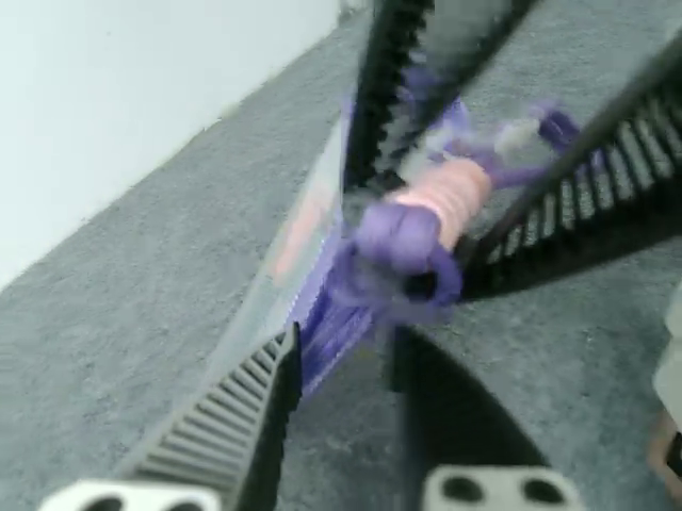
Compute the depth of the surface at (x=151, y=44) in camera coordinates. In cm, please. 50.5 cm
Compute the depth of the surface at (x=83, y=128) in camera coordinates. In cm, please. 47.6 cm
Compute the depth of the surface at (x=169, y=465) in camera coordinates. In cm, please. 8.0 cm
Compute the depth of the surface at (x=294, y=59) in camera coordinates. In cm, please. 64.3 cm
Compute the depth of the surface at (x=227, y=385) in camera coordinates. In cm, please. 10.2 cm
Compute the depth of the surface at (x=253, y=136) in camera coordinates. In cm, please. 52.9 cm
